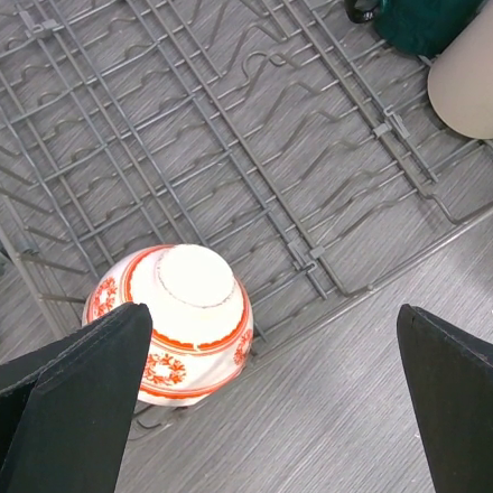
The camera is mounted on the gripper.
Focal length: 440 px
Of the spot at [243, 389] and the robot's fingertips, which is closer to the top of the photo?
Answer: the robot's fingertips
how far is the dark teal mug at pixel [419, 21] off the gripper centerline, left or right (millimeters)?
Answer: 114 right
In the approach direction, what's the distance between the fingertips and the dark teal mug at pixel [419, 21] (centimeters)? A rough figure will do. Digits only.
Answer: 28
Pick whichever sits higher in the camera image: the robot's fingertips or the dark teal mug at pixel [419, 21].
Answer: the dark teal mug at pixel [419, 21]
